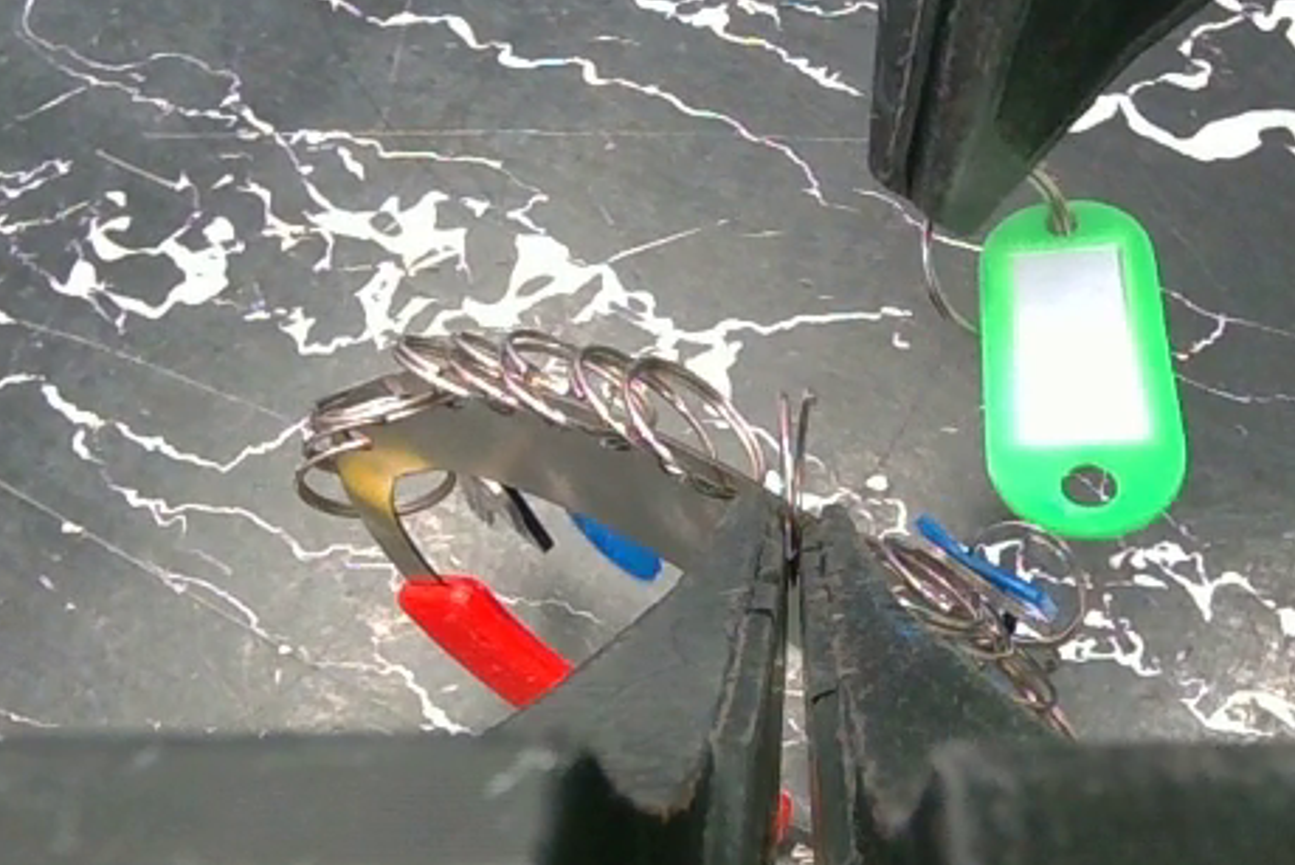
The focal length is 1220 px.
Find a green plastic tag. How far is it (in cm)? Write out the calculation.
Pixel: (1076, 350)
Opposite edges: (984, 383), (1172, 360)
Apparent size = √((1172 − 984)² + (383 − 360)²) = 189 px
Actual size ≈ 2.1 cm
Depth = focal length × actual size / apparent size = 1220 × 2.1 / 189 = 13.6 cm
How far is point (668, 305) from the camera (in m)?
0.285
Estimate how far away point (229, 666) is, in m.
0.247
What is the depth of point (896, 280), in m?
0.288
